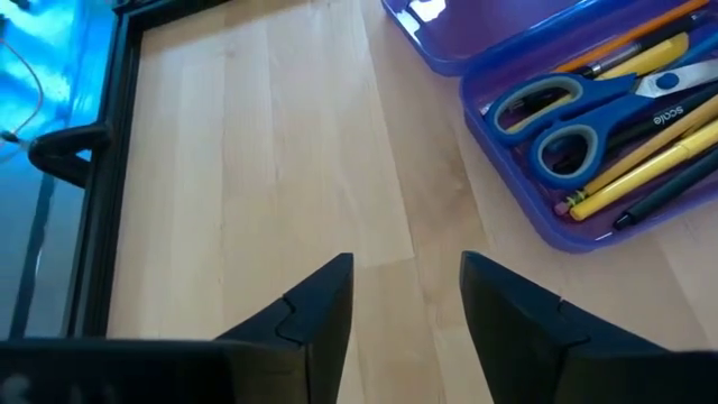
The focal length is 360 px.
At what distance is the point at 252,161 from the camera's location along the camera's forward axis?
30.1 centimetres

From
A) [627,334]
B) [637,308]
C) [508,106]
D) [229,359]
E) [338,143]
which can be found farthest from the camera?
[338,143]

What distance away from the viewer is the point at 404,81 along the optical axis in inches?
11.67

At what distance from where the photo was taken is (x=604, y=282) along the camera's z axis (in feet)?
0.693

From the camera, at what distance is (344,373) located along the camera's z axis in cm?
22.5

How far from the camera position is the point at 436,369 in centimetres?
21.4

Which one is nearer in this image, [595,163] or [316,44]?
[595,163]

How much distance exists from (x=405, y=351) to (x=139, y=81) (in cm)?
36.5

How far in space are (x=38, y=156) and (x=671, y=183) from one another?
1.562 feet

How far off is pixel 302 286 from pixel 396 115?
0.747 ft

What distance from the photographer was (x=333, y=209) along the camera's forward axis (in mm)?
268

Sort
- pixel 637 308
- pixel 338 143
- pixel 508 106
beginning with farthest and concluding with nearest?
pixel 338 143
pixel 508 106
pixel 637 308

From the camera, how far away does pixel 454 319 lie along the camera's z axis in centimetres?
22.2

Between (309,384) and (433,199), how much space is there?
0.667 ft

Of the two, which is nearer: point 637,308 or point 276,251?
point 637,308

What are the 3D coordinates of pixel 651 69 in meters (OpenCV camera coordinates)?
(0.191, -0.091, 0.238)

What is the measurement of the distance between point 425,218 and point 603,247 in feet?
0.350

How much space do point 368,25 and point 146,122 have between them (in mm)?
229

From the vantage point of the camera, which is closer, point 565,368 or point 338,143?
point 565,368

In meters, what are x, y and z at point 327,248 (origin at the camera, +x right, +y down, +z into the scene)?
(-0.025, 0.030, 0.258)

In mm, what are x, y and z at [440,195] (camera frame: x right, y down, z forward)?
(55, -7, 254)

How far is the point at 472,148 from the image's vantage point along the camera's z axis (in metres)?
0.262

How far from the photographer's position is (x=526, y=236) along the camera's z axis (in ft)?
0.757
